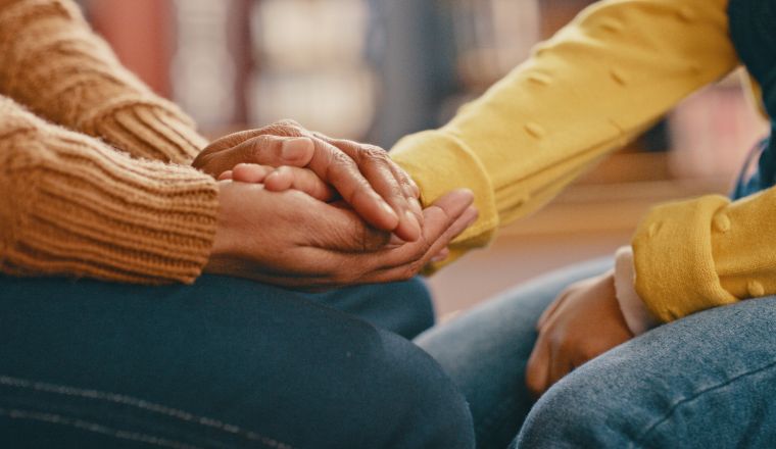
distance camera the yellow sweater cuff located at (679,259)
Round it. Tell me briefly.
The range from the camera to the yellow sweater cuff located at (679,259) is 77 centimetres.
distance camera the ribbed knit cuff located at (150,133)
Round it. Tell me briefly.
The range from the camera to the ribbed knit cuff located at (150,133) is 85 centimetres.
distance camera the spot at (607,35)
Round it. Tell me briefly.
The range from the camera to the spot at (607,35) is 96 centimetres.
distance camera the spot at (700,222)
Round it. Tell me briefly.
The range from the camera to the spot at (700,222) is 78 centimetres.
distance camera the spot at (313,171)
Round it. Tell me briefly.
The range from the camera to the spot at (313,171) is 75 centimetres.
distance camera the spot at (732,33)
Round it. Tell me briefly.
The range from the camera to the spot at (732,33) is 93 centimetres.
